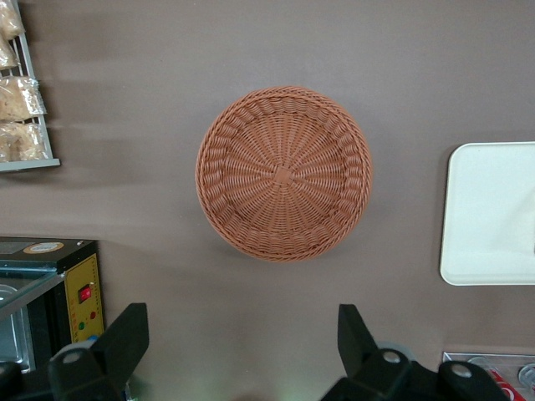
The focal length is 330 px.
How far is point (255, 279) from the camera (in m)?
0.636
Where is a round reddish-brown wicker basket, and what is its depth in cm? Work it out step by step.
Pixel: (282, 175)
Edges: (196, 174), (371, 174)
Size in the image = 371 - 196 = 175 px
Actual size: about 28.8 cm
Depth = focal length * actual size / size in the image = 330 * 28.8 / 175 = 54.3 cm
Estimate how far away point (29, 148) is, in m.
0.573
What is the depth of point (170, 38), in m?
0.552
